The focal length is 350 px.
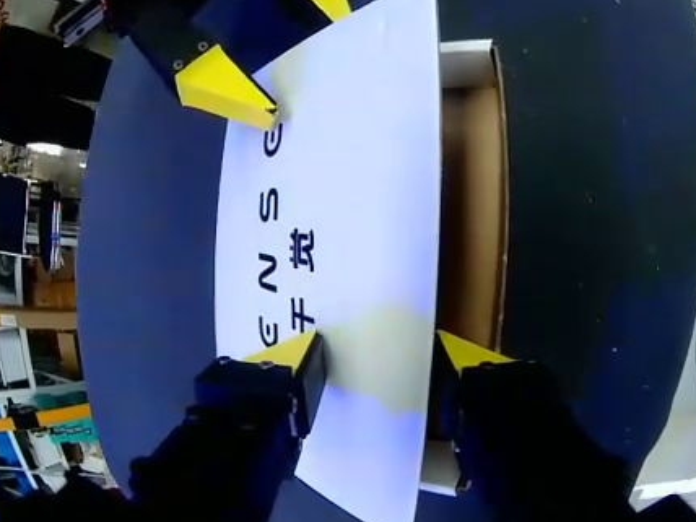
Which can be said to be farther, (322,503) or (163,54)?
(322,503)

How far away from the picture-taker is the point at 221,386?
0.078 m

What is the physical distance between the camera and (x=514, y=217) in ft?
0.472

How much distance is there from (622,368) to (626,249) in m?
0.058

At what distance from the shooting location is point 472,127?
12.9cm

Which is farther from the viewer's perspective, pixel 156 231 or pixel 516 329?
pixel 156 231

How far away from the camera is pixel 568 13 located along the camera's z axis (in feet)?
0.388

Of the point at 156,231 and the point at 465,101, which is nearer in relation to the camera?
the point at 465,101

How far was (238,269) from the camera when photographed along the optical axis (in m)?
0.147

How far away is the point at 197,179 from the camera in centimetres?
25.0

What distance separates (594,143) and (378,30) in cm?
11.2

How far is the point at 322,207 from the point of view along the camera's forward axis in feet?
0.363

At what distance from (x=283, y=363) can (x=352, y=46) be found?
10.3cm

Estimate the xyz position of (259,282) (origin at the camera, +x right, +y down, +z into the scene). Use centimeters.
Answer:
(-3.6, 0.9, 13.7)

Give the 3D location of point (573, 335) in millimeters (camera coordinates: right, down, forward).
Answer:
(102, 39, 133)

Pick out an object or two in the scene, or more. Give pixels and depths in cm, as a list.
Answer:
- printed white lid (345, 187): 10.4 cm

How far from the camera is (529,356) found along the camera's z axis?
0.469 feet

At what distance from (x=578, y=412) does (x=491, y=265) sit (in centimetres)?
9.2
